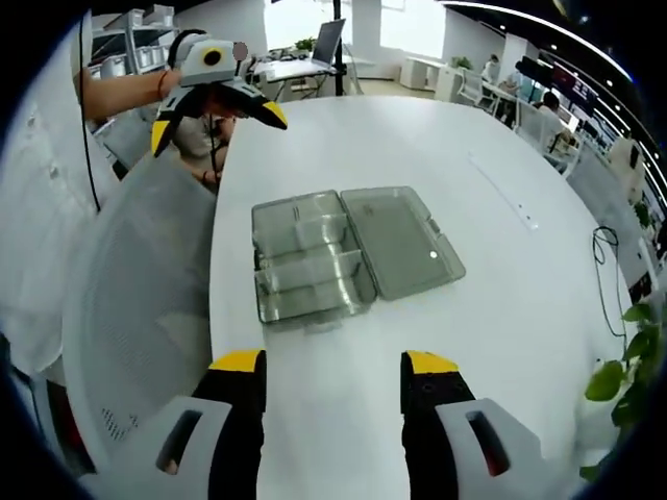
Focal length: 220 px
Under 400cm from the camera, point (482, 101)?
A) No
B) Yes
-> B
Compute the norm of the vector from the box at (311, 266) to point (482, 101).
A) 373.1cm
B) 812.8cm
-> A
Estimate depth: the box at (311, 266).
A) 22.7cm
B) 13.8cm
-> A
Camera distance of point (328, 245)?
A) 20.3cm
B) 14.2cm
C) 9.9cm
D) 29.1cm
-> D
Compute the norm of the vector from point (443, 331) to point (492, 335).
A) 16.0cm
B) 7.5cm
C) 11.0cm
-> B
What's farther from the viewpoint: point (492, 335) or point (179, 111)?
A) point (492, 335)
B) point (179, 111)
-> A
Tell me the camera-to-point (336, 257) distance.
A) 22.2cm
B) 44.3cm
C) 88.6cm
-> A
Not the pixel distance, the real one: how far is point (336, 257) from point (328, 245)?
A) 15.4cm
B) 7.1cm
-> B
